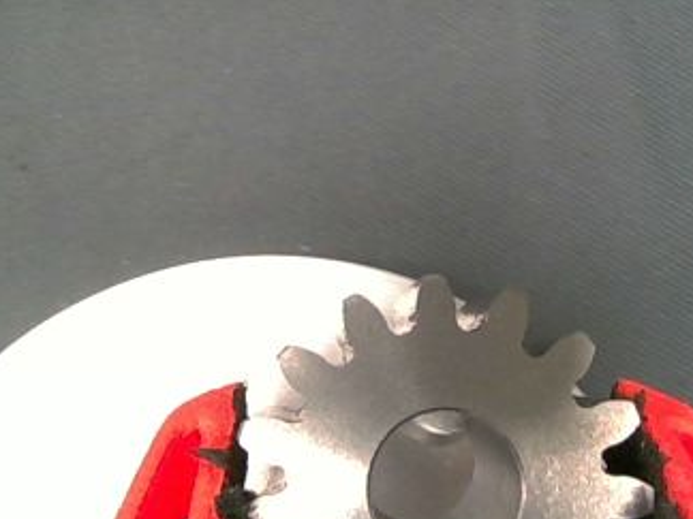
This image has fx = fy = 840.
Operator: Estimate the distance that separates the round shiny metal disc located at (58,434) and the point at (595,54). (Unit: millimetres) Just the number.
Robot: 116
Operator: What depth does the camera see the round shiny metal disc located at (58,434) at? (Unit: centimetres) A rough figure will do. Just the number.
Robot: 14
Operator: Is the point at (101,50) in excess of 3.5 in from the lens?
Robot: Yes.
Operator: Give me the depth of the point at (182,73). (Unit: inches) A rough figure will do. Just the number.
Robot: 6
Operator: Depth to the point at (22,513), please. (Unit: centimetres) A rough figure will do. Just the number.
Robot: 13
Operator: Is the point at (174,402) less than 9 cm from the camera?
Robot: No.
